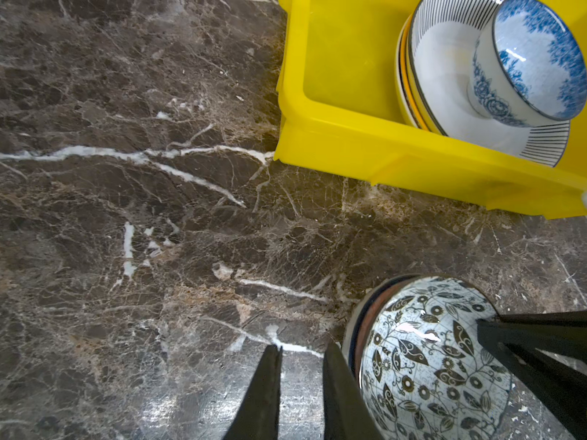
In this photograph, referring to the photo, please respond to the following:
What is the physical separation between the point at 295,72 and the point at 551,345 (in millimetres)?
206

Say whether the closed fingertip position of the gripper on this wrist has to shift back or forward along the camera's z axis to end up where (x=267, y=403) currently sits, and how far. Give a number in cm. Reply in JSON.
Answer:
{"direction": "back", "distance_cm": 2.8}

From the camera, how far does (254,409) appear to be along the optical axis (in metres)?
0.07

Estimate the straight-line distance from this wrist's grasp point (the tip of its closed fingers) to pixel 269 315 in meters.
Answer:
0.12

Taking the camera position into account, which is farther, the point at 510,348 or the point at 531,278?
the point at 531,278

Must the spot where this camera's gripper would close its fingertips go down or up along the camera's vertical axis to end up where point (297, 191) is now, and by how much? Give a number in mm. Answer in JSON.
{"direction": "up", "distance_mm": 76}

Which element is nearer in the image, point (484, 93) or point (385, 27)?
point (484, 93)

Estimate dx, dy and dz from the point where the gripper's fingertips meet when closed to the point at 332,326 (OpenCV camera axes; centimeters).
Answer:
(3.4, 4.0, 13.0)

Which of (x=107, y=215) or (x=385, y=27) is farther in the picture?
(x=385, y=27)

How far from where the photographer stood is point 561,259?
12.26 inches

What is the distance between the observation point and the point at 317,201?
0.24 m

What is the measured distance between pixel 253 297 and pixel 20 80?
238 millimetres

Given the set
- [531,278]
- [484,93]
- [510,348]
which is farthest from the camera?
[531,278]

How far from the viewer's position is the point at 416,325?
0.21 metres

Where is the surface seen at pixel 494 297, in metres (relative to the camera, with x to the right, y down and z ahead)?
(0.231, 0.083, 0.275)

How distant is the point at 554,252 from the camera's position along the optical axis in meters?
0.31

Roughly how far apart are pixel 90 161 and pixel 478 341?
32.4 centimetres

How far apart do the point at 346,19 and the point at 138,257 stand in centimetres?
30.7

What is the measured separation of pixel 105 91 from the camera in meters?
0.21

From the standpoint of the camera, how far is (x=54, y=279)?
0.593ft

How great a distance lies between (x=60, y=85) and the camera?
0.660 ft

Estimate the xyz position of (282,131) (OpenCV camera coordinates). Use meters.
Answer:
(-0.007, -0.057, 0.172)

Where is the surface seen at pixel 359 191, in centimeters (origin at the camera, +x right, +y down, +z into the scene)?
(6.9, -2.7, 25.3)

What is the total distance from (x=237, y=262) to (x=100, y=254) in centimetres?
10.0

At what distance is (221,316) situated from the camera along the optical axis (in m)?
0.20

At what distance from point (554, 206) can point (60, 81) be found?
0.47 m

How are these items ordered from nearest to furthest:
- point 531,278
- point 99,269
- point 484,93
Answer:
point 99,269 → point 484,93 → point 531,278
